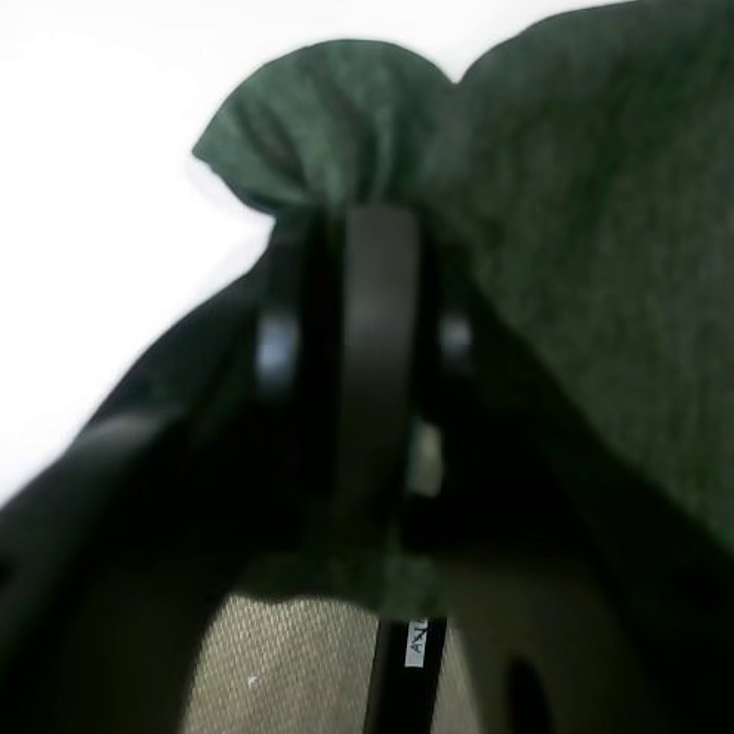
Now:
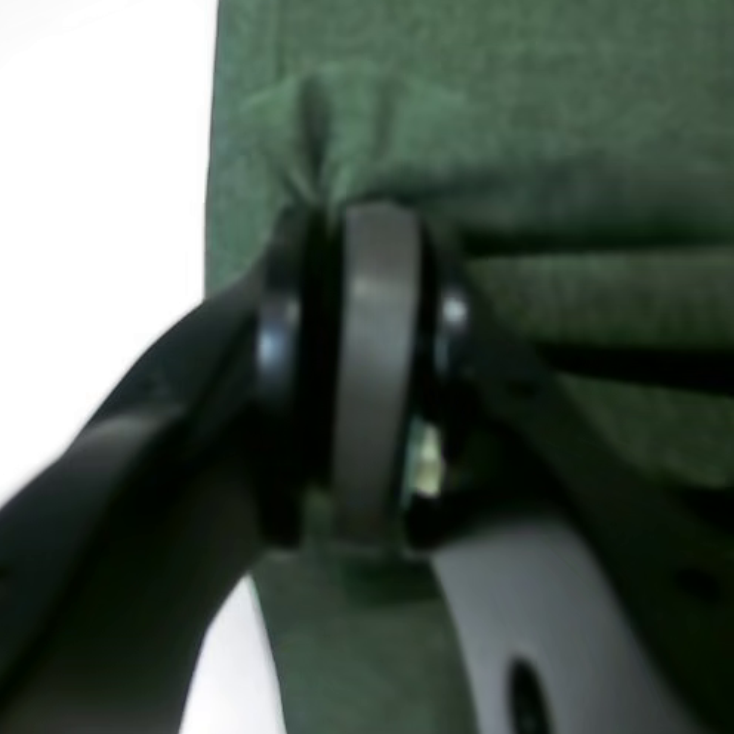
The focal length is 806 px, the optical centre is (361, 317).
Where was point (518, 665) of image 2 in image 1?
on the gripper
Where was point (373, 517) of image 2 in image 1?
on the gripper
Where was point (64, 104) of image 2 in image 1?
out of view
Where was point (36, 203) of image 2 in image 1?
out of view
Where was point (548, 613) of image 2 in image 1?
on the gripper
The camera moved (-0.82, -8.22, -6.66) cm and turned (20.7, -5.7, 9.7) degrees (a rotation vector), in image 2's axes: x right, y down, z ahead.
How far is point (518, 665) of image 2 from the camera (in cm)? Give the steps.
Match in image 1: it moves with the camera, so can't triangulate
Depth by eye ≈ 8.0 cm
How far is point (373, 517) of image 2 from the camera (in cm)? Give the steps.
Match in image 1: it moves with the camera, so can't triangulate
Depth by eye ≈ 10.1 cm
